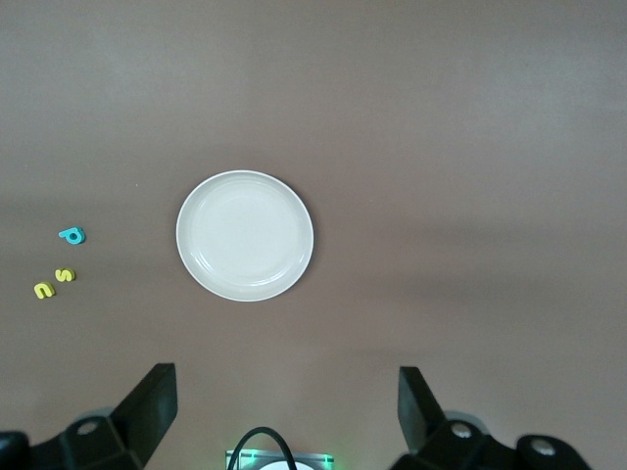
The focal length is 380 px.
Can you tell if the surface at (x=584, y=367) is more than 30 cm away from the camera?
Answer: yes
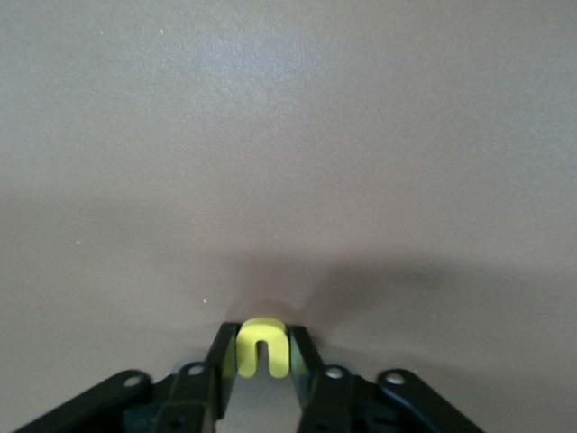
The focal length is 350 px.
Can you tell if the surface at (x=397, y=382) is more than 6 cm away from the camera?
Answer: yes
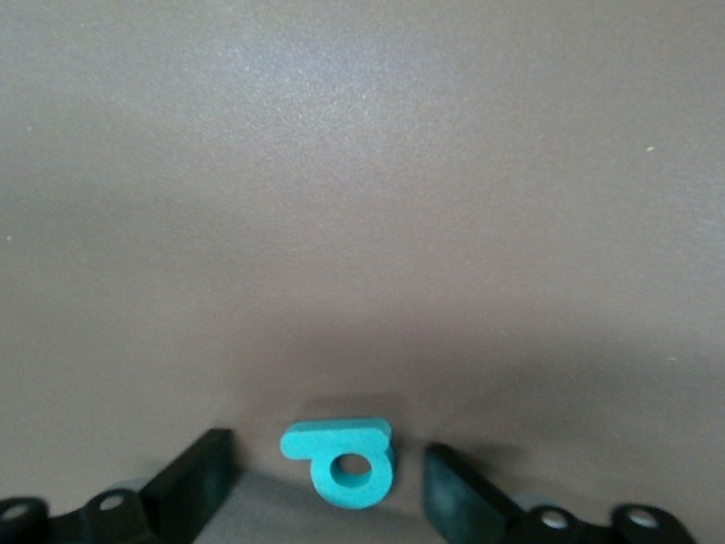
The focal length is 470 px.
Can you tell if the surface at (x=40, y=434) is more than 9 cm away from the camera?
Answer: yes
